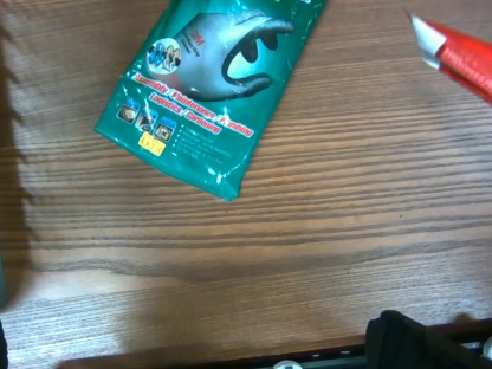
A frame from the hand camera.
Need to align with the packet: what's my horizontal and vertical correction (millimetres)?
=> right: 21 / up: 9
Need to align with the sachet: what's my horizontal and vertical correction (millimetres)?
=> right: 132 / up: 49
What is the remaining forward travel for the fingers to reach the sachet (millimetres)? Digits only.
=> 103
